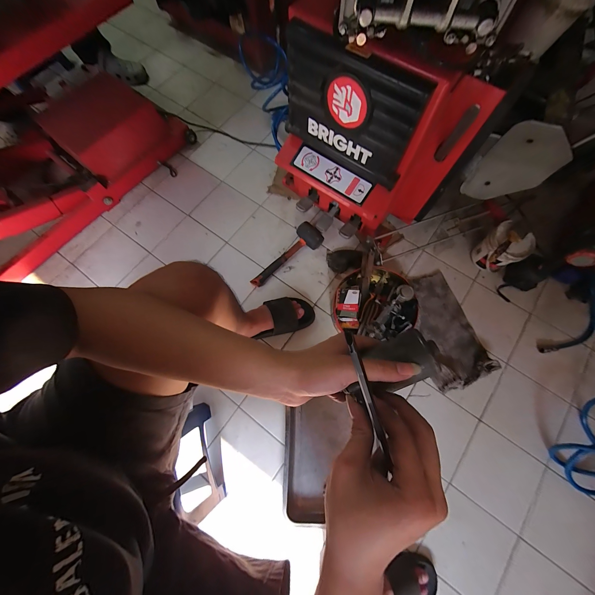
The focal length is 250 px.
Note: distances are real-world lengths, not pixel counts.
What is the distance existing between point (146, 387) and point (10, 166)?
1.319 metres

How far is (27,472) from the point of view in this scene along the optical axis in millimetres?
196

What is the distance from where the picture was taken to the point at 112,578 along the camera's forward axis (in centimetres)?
21.1

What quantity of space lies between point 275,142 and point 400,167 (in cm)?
60.9

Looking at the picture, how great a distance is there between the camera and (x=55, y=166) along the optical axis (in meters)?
1.001

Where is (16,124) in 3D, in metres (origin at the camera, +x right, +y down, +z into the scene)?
(-1.088, -0.669, 0.971)

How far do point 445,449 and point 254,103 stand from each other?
1412 millimetres

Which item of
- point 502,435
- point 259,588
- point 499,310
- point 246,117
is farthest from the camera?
point 246,117

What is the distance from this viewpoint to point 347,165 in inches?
26.44

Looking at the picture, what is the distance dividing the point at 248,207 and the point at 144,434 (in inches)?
31.23

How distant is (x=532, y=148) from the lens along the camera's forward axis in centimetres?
58.8

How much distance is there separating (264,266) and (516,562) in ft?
3.439

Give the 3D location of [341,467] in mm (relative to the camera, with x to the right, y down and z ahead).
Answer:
(37, 143, 211)

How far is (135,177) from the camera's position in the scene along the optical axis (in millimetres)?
959

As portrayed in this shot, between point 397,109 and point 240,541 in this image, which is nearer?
point 397,109

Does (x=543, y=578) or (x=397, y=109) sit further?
(x=543, y=578)

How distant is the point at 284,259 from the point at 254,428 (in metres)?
0.539

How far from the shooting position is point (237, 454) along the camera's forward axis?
709 mm

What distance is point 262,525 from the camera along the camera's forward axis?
632 millimetres

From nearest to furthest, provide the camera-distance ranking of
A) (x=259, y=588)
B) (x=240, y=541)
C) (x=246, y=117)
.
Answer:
(x=259, y=588) → (x=240, y=541) → (x=246, y=117)

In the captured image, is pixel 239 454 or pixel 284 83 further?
pixel 284 83

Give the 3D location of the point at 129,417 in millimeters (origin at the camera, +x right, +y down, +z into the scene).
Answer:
(-232, 167, 347)

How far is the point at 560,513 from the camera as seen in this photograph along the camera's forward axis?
2.344 feet
